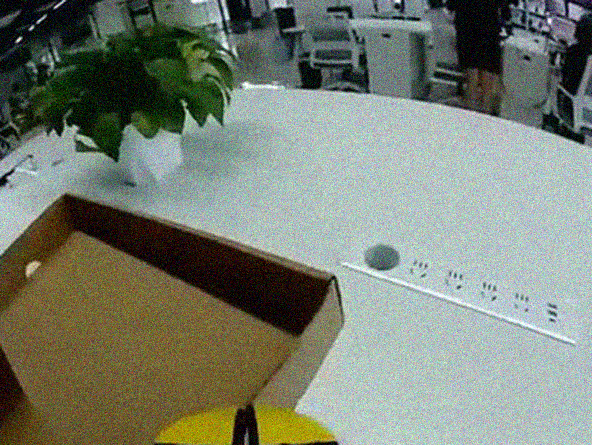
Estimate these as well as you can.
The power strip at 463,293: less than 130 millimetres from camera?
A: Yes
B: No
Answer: B
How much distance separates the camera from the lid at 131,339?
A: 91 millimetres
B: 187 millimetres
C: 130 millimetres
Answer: B
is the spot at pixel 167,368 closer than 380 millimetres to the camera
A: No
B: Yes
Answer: B
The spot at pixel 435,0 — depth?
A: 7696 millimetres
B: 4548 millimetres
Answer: B
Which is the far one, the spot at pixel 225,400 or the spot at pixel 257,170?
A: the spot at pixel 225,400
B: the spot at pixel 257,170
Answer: B
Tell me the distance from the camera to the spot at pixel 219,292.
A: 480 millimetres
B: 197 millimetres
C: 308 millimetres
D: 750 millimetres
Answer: B
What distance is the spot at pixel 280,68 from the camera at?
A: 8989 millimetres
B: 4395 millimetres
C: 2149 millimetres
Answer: B
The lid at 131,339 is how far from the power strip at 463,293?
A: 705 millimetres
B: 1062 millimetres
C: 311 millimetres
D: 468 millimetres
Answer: C
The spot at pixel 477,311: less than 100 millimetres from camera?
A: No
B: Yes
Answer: A
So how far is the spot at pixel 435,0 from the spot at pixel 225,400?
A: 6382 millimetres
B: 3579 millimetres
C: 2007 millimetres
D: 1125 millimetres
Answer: A
